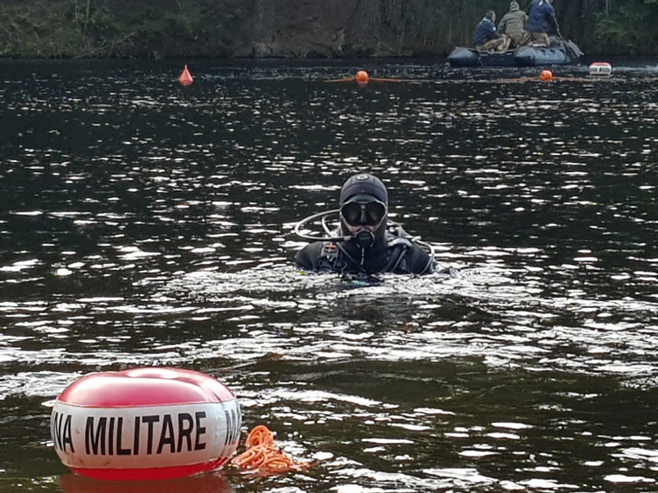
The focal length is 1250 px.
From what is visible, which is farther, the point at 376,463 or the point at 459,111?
the point at 459,111

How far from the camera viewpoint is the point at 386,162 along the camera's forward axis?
27.3 m

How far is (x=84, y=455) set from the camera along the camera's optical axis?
26.2ft

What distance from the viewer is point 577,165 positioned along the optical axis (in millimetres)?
26312

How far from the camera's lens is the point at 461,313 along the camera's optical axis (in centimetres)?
1334

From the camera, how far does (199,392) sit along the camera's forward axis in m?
8.11

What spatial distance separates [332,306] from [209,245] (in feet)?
13.7

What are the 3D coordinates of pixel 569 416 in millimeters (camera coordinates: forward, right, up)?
(9820, 1886, -1332)

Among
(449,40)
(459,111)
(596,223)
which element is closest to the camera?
(596,223)

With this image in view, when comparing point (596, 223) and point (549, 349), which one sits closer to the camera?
point (549, 349)

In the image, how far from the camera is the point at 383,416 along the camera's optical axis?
9.80m

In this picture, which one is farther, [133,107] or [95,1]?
[95,1]

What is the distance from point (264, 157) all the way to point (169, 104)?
1459 centimetres

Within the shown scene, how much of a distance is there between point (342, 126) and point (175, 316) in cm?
2218

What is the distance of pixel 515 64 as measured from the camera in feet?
193

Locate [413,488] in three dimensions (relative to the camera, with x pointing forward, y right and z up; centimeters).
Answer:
(831, 56, -160)

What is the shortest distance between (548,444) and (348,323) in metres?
4.07

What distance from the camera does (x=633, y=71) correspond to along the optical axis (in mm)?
56562

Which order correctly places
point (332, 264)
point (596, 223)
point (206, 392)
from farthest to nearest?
point (596, 223) → point (332, 264) → point (206, 392)

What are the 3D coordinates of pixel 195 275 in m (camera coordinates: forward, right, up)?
(15.35, -1.63, -0.36)

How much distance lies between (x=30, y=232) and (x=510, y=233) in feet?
23.0

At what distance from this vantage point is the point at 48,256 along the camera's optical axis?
54.1 ft

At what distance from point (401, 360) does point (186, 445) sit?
12.2 feet
